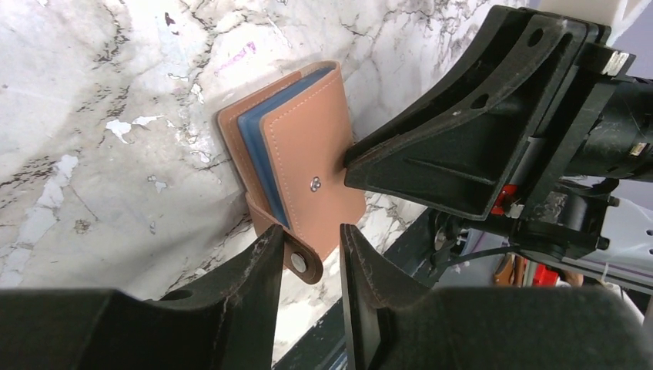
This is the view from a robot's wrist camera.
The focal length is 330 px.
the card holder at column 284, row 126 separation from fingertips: 4.9 cm
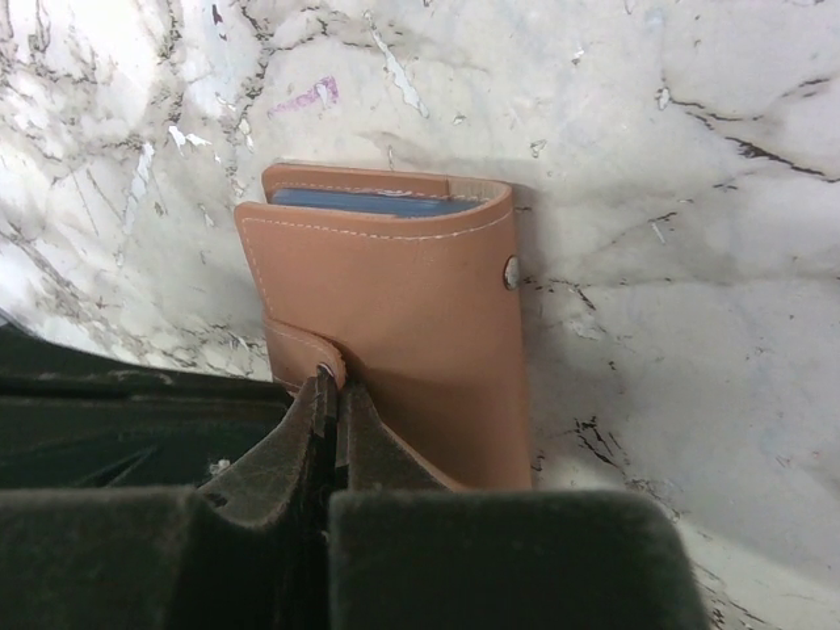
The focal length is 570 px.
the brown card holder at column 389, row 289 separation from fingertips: 3.8 cm
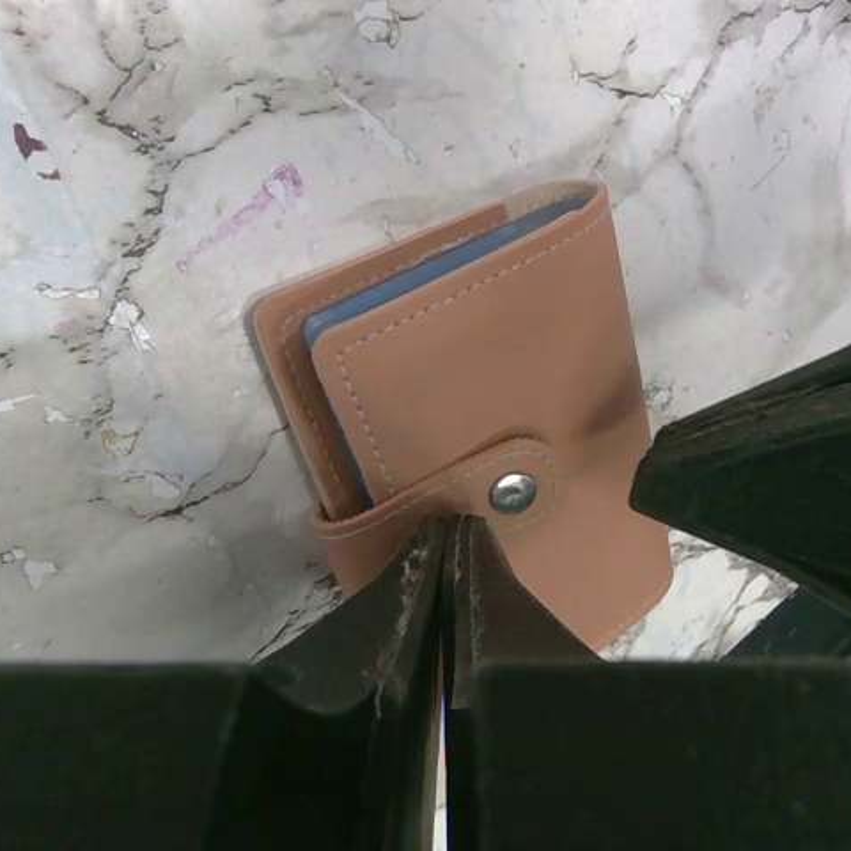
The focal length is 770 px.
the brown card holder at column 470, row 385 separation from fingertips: 2.9 cm
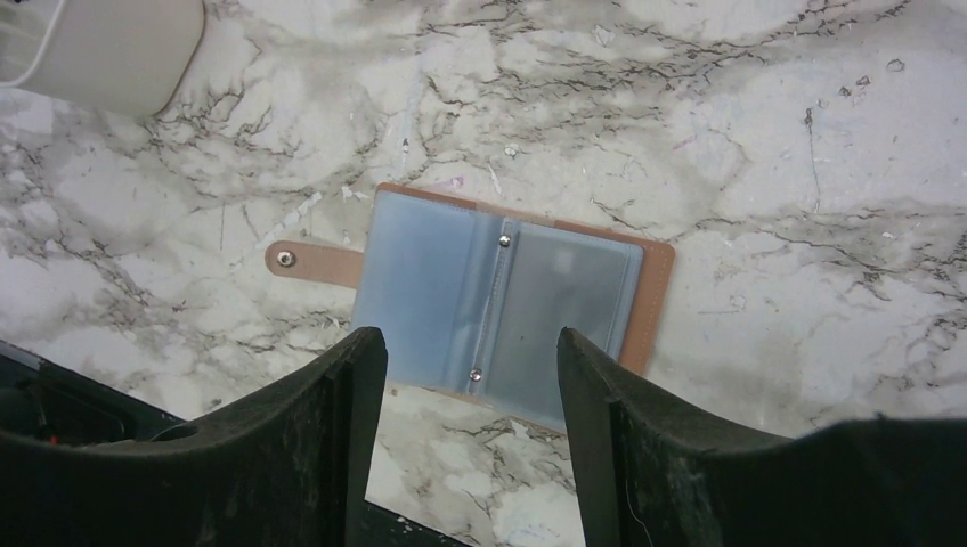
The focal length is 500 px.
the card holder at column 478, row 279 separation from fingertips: 10.4 cm
